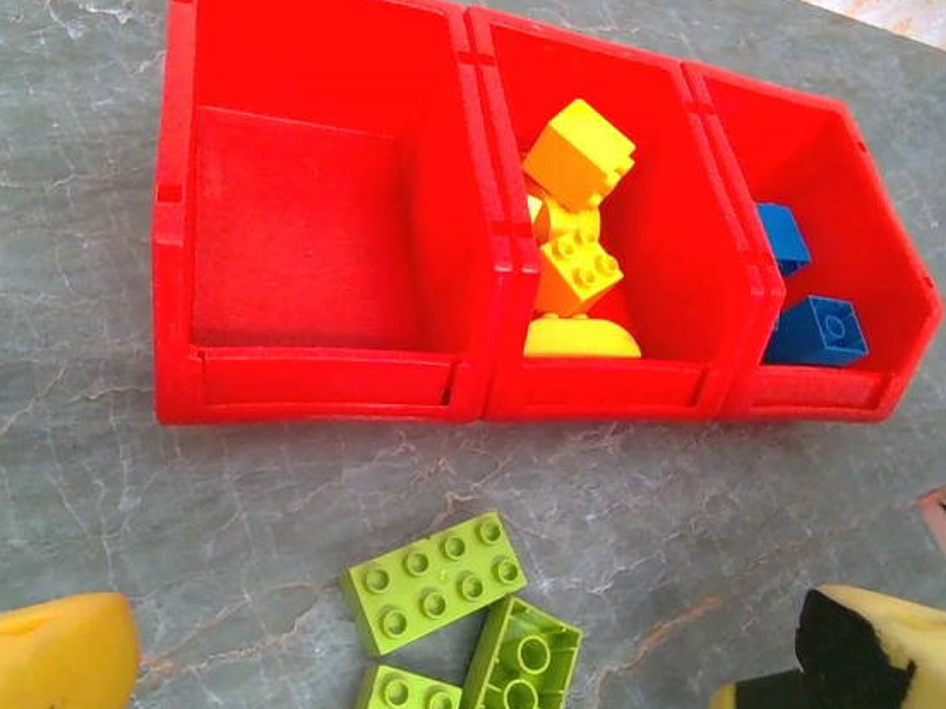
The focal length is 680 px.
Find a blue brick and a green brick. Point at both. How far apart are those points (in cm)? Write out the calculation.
Blue brick: pixel (789, 245), depth ≈ 38.6 cm
Green brick: pixel (419, 588), depth ≈ 24.4 cm
Difference across the image ≈ 25.6 cm
Depth difference = 38.6 - 24.4 = 14.2 cm
Straight-line distance = sqrt(difference across the image^2 + depth difference^2) = sqrt(25.6^2 + 14.2^2) = 29.3 cm
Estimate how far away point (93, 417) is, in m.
0.25
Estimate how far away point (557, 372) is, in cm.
27.3
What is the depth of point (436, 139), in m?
0.30
